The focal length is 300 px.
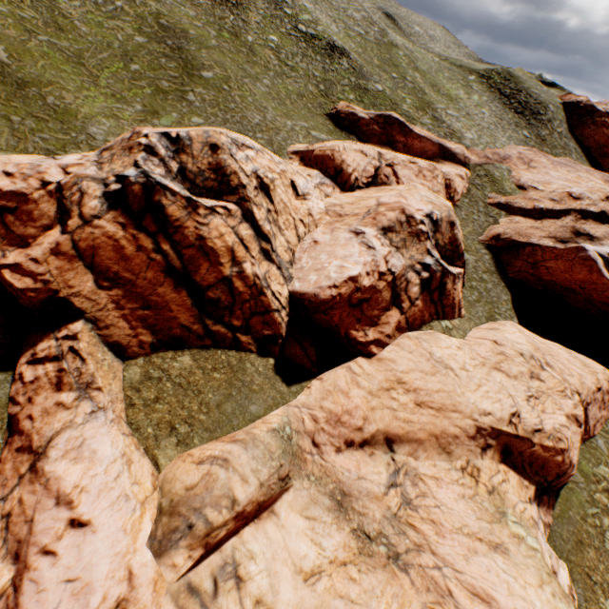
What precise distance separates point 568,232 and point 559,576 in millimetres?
26410

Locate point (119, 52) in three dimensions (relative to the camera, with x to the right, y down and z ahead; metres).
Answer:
(-16.52, -22.47, 27.19)

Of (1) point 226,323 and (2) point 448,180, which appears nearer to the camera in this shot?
(1) point 226,323

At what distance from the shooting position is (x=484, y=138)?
1705 inches

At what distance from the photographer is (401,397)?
17.1 m

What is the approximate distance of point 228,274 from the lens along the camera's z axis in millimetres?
16375

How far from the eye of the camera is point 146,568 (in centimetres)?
1034

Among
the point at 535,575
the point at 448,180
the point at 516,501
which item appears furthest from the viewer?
the point at 448,180

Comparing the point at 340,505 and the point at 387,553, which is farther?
the point at 340,505

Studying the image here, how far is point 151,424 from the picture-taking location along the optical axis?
14305mm

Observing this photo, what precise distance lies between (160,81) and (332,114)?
17.8 meters

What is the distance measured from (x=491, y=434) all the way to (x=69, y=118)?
34170mm

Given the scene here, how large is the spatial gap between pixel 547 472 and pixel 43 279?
27.3 metres

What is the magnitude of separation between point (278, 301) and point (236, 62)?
30323 mm

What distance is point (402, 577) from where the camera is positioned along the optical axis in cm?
1170

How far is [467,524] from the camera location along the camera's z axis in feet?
44.4

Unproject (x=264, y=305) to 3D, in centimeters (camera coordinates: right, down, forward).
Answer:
(-230, 8, 1731)

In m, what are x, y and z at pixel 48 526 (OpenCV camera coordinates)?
(-9.03, 7.82, 10.72)

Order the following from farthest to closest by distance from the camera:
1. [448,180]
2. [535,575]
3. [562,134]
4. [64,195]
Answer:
[562,134] > [448,180] > [64,195] > [535,575]

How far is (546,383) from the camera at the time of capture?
19.7 metres

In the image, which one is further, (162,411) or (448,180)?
(448,180)

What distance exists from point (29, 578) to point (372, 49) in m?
62.7

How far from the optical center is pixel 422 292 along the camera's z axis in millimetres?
20156
